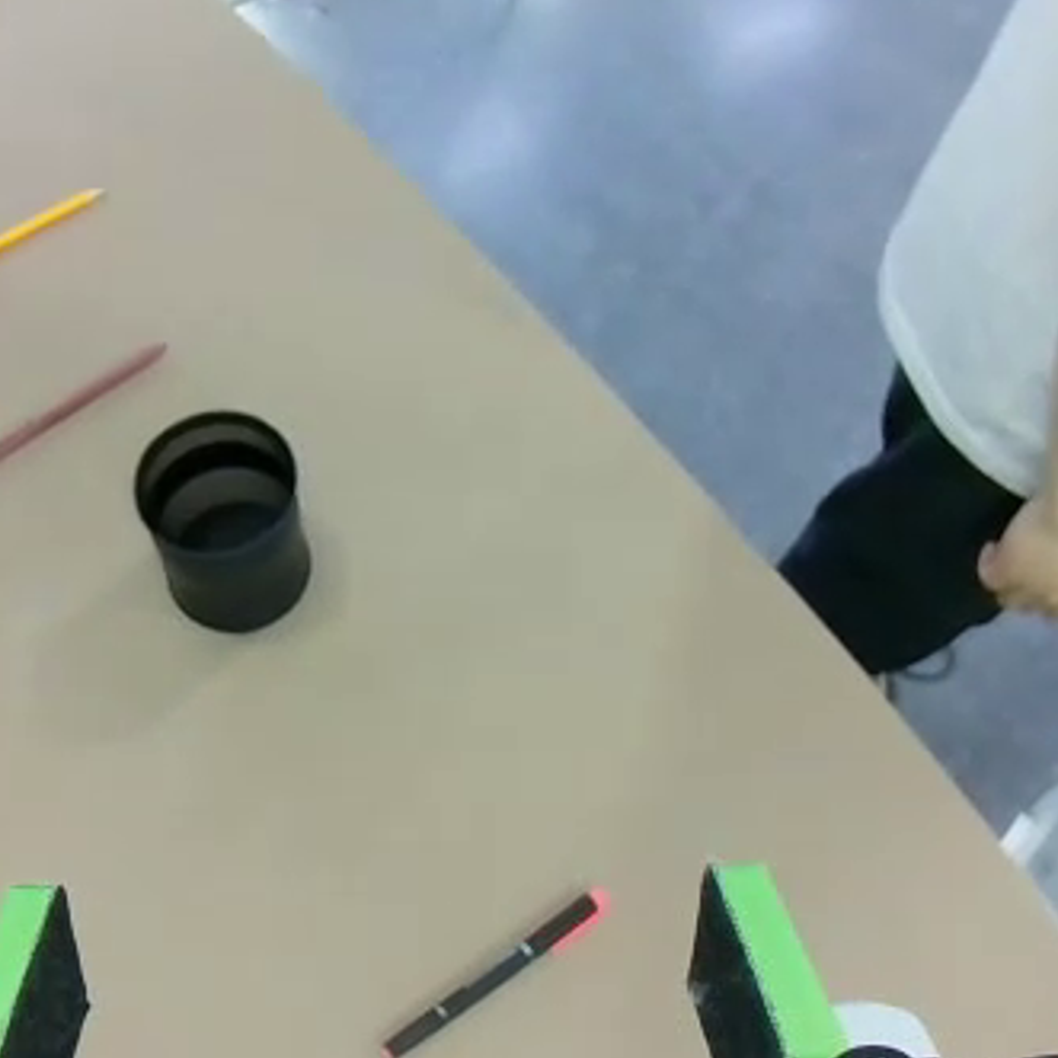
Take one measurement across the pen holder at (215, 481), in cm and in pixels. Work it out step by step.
Real size: about 11.7 cm
Edges: (190, 420), (271, 622)
Apparent size = sqrt((271 - 190)^2 + (622 - 420)^2) = 218 px
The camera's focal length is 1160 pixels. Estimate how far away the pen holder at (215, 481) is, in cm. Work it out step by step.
Depth = focal length * real size / apparent size = 1160 * 11.7 / 218 = 62.3 cm
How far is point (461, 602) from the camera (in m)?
0.643
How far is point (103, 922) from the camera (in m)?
0.571
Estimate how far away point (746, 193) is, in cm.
200.8
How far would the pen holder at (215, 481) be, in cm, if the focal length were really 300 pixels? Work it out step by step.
Depth = focal length * real size / apparent size = 300 * 11.7 / 218 = 16.1 cm
